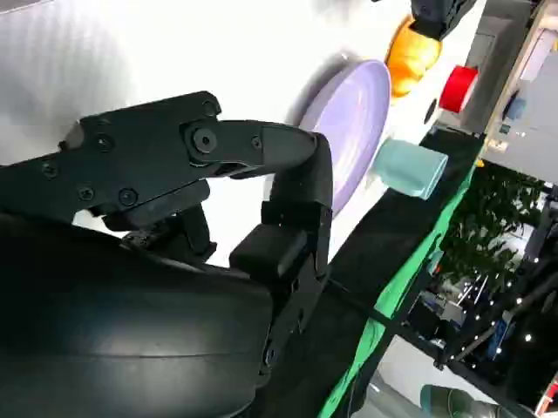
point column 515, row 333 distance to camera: 4592 millimeters
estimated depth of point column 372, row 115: 409 millimeters
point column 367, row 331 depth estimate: 885 millimeters
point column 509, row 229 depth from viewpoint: 4130 millimeters
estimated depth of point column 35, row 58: 127 millimeters
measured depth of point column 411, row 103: 576 millimeters
